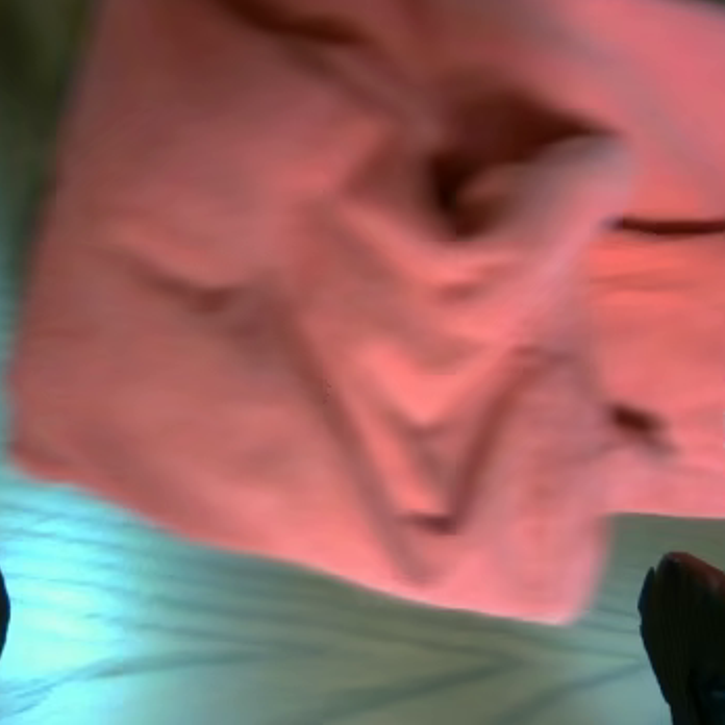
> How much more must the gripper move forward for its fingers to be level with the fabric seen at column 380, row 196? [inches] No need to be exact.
Estimated 4 inches.
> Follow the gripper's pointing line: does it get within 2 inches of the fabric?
yes
